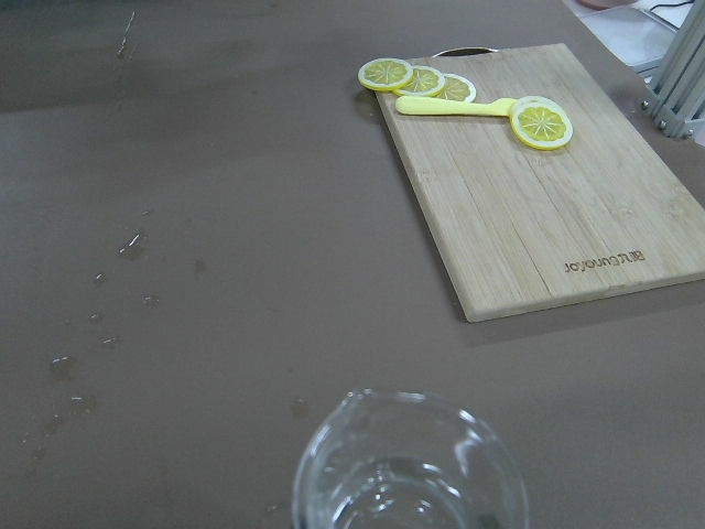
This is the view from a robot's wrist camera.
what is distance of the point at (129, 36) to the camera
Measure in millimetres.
613 millimetres

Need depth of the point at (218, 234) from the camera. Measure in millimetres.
432 millimetres

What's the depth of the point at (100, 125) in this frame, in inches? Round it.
20 inches

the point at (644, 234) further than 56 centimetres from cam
nope

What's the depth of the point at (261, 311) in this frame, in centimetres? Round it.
39 centimetres

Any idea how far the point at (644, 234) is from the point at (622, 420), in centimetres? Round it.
16 centimetres

